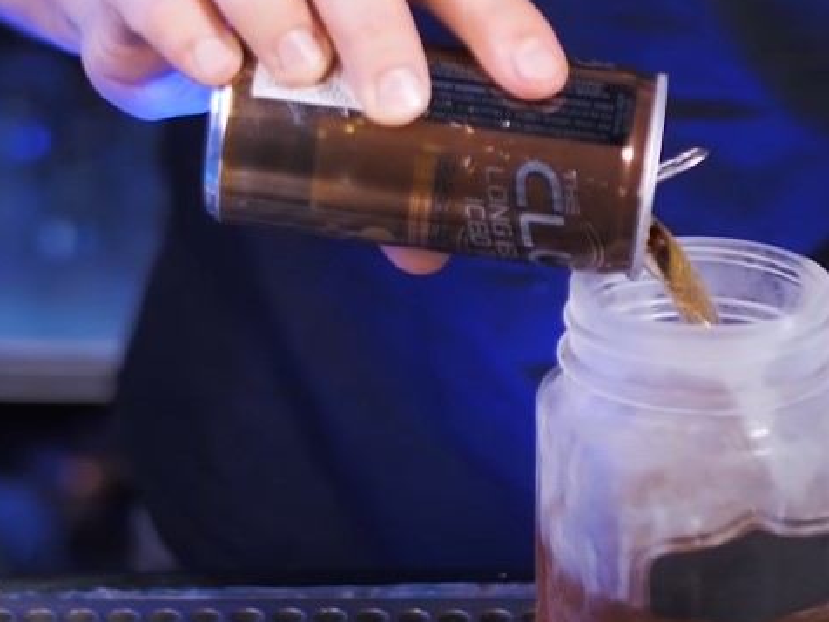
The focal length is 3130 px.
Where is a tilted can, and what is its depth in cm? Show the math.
Location: (448, 166)
Endpoints: (208, 155), (653, 173)
Span in the image = √((653 − 208)² + (173 − 155)²) = 445 px
Real span ≈ 10.4 cm
Depth = focal length × real span ÷ span in the image = 3130 × 10.4 ÷ 445 = 73.2 cm
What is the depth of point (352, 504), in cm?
107.2
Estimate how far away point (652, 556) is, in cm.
73.8
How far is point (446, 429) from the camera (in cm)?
105.8
